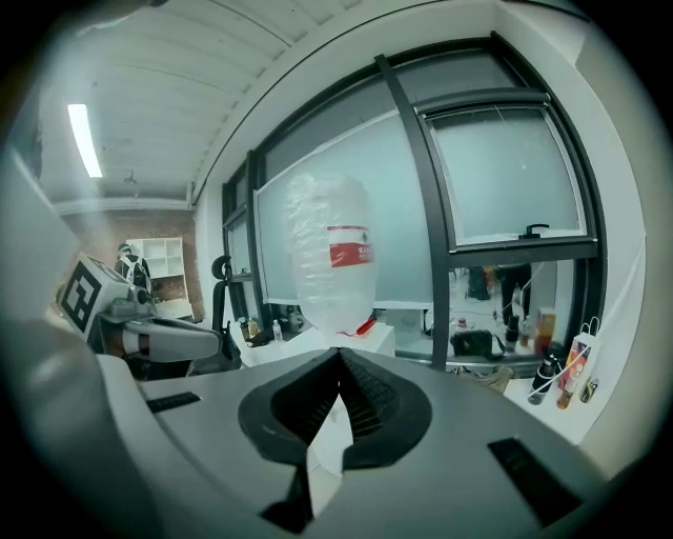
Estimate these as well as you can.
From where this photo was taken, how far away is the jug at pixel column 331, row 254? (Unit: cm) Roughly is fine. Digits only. 38
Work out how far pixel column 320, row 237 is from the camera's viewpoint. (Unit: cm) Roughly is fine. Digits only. 38
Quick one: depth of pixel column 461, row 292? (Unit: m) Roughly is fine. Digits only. 0.78
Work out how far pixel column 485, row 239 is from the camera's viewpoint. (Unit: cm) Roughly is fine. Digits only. 58
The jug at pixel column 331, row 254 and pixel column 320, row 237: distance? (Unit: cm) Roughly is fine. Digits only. 5
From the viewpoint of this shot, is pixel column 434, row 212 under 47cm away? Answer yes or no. No
